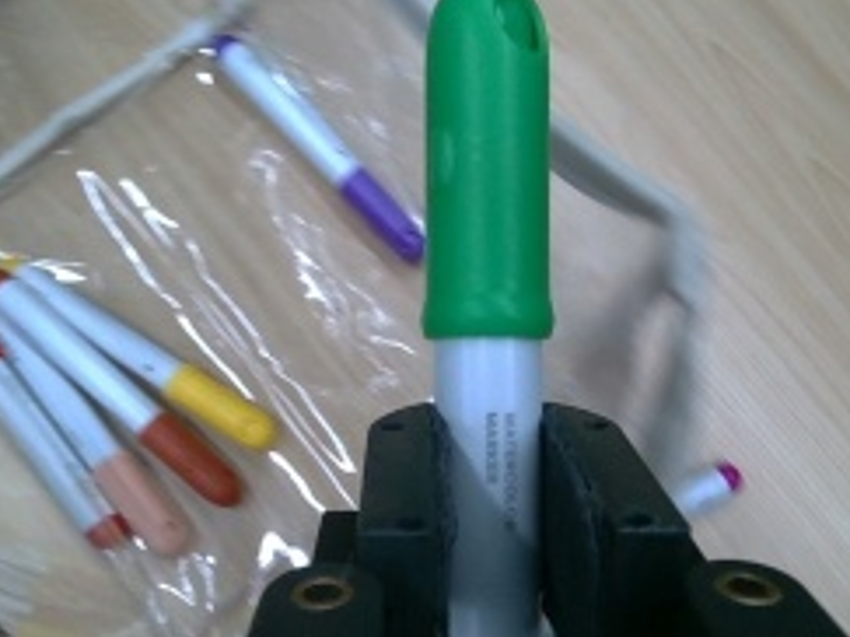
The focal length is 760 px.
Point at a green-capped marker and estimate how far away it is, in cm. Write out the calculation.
Position in the image: (487, 204)
Opposite edges: (428, 166), (547, 166)
Size in the image = 547 - 428 = 119 px
Physical size: about 1.7 cm
Distance from the camera = focal length * physical size / size in the image = 760 * 1.7 / 119 = 10.9 cm
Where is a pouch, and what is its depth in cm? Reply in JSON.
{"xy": [260, 218], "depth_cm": 33.9}
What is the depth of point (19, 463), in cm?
31.3
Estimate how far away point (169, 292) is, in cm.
33.0
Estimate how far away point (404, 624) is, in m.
0.076
